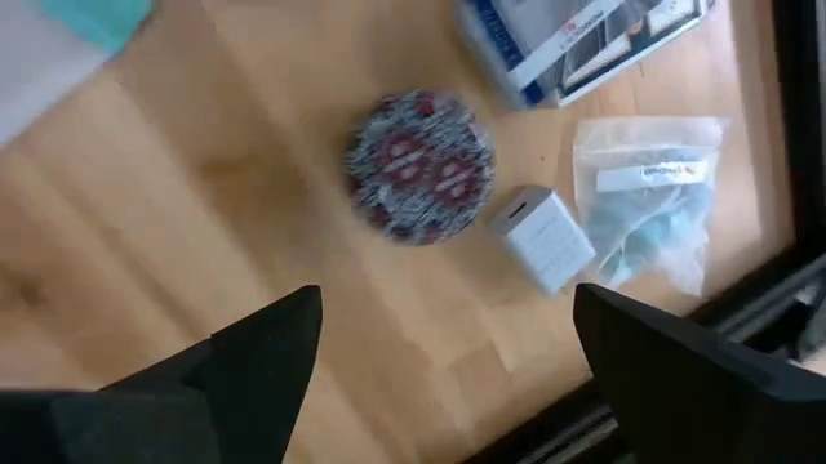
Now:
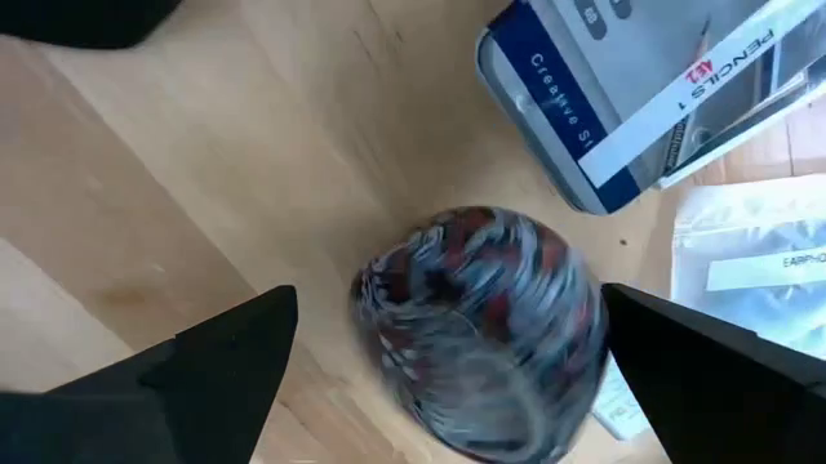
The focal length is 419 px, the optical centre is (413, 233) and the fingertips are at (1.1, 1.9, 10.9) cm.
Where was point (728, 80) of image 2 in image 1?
[584, 35]
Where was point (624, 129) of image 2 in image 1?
[532, 57]
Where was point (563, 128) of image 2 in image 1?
[501, 52]
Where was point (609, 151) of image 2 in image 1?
[525, 69]
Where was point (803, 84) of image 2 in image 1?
[628, 51]
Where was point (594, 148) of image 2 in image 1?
[517, 67]
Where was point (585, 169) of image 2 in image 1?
[513, 79]
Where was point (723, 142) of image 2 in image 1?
[591, 80]
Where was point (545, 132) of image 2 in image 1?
[491, 54]
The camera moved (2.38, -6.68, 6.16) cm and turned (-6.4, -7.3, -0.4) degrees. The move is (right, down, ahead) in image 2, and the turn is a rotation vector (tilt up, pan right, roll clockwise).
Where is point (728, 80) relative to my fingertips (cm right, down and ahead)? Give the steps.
Match in image 1: (584, 35)
Lens distortion: small
Without the rotation = (584, 35) rotated by (6.4, 7.3, 0.4) degrees = (666, -40)
Disparity in y = -40 − 80 = -120 px
Pixels from centre = -40 − 233 = -273 px
Depth = (focal length × move down − pixels from centre × move ahead) / disparity = (419 × (-6.68) − (-273) × 6.16) / (-120) = (-2798.92 − (-1681.68)) / (-120) = -1117.24 / (-120) = 9.3 cm
Right of the camera = (x − centre x) × depth / focal length = (728 − 413) × 9.3 / 419 = 7.0 cm
Down from the camera = (y − centre y) × depth / focal length = (80 − 233) × 9.3 / 419 = -3.4 cm
From the fingertips = (right, down, depth) − fingertips = (7.0, -3.4, 9.3) − (1.1, 1.9, 10.9) = (5.9, -5.3, -1.6) cm
Between the fingers? no
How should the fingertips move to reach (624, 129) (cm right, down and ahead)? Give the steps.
Match in image 1: (532, 57)
Lens distortion: small
Without the rotation = (532, 57) rotated by (6.4, 7.3, 0.4) degrees = (603, -10)
Disparity in y = -10 − 129 = -139 px
Pixels from centre = -10 − 233 = -243 px
Depth = (focal length × move down − pixels from centre × move ahead) / disparity = (419 × (-6.68) − (-243) × 6.16) / (-139) = (-2798.92 − (-1496.88)) / (-139) = -1302.04 / (-139) = 9.4 cm
Right of the camera = (x − centre x) × depth / focal length = (624 − 413) × 9.4 / 419 = 4.7 cm
Down from the camera = (y − centre y) × depth / focal length = (129 − 233) × 9.4 / 419 = -2.3 cm
From the fingertips = (right, down, depth) − fingertips = (4.7, -2.3, 9.4) − (1.1, 1.9, 10.9) = (3.6, -4.2, -1.5) cm
Between the fingers? no
